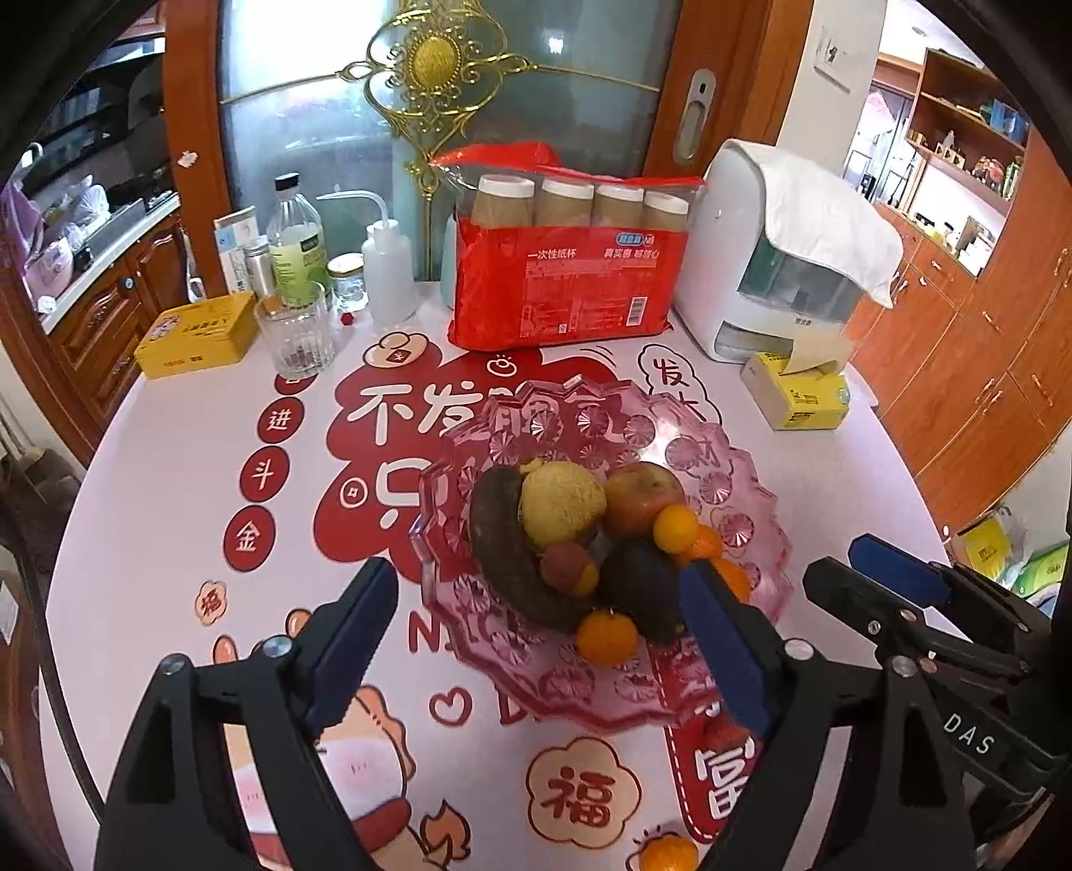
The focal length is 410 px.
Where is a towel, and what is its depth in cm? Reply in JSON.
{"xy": [821, 222], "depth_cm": 32.4}
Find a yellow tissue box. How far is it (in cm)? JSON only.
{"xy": [802, 400], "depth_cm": 41.4}
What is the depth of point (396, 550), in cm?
30.5
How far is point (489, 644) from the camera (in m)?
0.217
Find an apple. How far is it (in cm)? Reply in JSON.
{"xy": [638, 491], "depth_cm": 29.4}
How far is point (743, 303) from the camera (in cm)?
41.9
